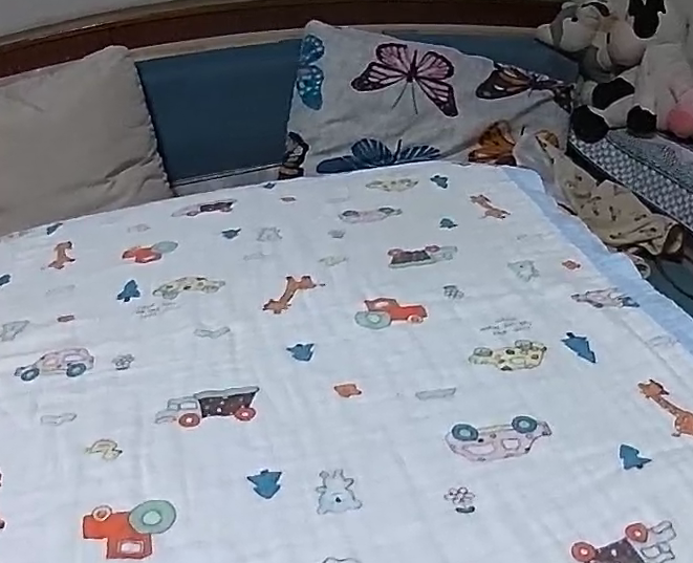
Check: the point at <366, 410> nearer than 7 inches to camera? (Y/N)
N
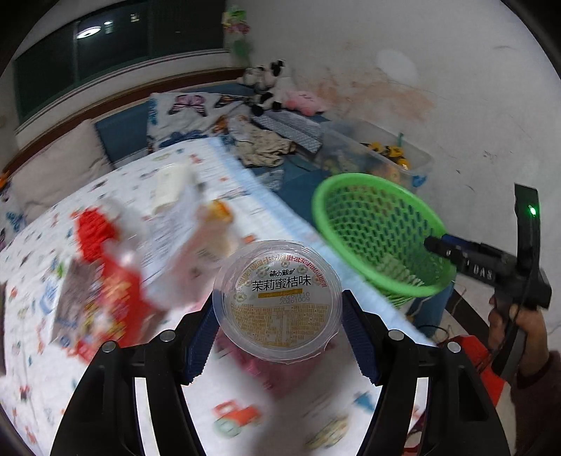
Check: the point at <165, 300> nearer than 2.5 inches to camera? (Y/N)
N
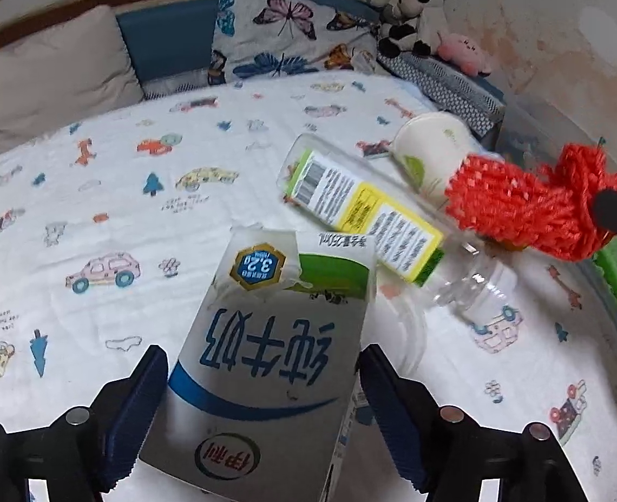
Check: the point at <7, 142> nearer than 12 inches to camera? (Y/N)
N
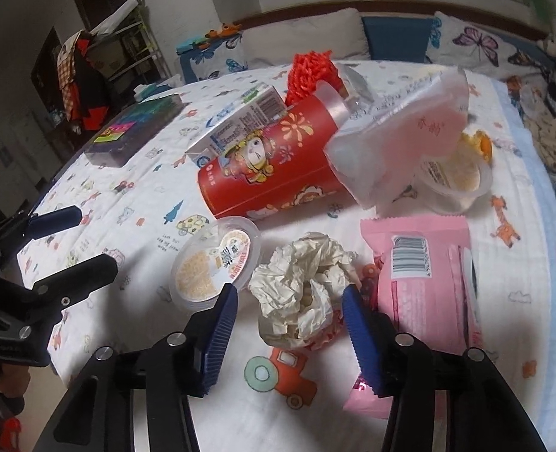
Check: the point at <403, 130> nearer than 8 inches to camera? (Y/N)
Y
